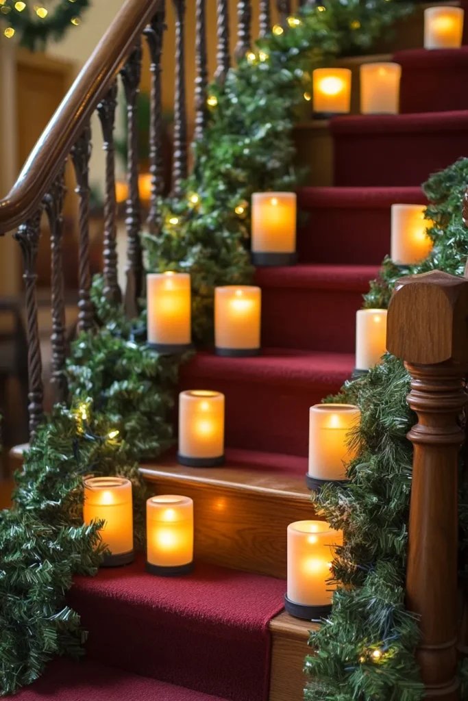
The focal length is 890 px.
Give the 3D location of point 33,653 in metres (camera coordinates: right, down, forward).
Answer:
(-0.42, 0.63, 1.85)

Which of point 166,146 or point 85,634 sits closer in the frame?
point 85,634

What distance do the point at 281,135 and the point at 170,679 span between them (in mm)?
1617

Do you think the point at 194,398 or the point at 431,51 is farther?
the point at 431,51

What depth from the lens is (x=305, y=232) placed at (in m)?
2.75

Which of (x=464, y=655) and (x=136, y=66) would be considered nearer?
(x=464, y=655)

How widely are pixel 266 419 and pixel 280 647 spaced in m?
0.73

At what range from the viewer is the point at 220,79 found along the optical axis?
2885mm

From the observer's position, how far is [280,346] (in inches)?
102

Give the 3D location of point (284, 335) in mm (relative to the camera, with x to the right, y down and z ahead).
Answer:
(145, -45, 2584)

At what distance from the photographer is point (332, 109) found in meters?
2.88

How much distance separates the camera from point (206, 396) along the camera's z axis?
2.25 meters

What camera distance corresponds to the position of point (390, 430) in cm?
155

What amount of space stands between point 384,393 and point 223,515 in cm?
64

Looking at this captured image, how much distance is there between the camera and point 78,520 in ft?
6.86

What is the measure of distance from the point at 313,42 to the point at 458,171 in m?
1.00

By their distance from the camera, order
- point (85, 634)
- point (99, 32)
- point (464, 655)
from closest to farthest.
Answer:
point (464, 655), point (85, 634), point (99, 32)

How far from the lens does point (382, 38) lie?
3139 mm

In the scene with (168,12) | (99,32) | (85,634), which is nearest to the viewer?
(85,634)

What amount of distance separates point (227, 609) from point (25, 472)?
658 millimetres

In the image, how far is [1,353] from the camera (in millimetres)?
4867

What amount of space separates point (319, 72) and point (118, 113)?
4845mm

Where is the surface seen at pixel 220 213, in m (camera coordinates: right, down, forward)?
(-0.04, -0.40, 2.59)
